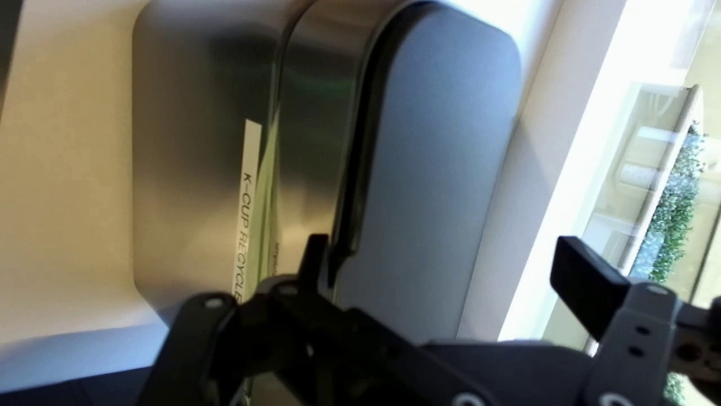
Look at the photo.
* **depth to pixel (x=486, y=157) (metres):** 0.213
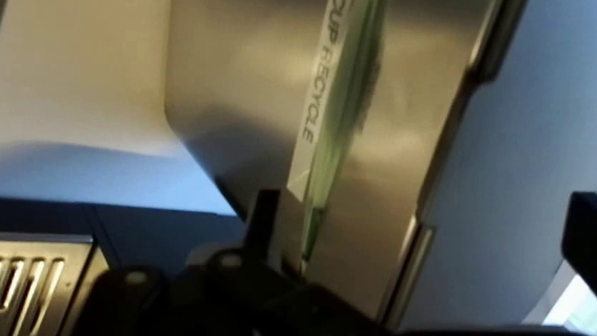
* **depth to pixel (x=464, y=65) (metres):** 0.141
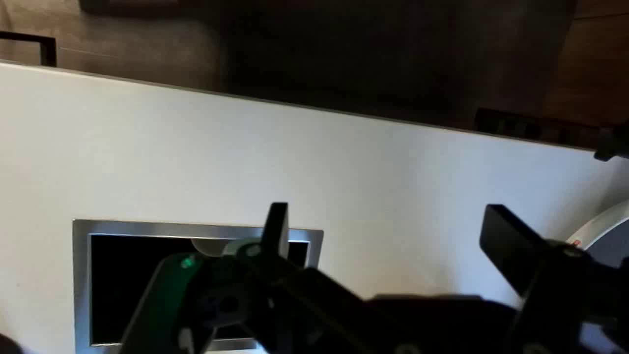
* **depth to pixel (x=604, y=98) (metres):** 1.316
